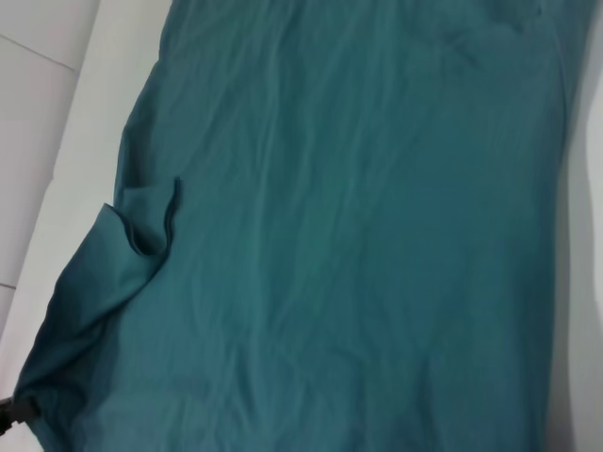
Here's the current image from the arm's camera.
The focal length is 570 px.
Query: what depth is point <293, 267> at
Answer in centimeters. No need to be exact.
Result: 39 centimeters.
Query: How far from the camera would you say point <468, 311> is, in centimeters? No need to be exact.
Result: 29 centimeters.
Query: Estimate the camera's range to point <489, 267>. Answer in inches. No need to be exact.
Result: 12 inches.
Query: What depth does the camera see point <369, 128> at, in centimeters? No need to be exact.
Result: 37 centimeters.
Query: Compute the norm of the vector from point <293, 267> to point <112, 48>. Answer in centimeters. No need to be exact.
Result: 64 centimeters.
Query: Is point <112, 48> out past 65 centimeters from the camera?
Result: Yes.
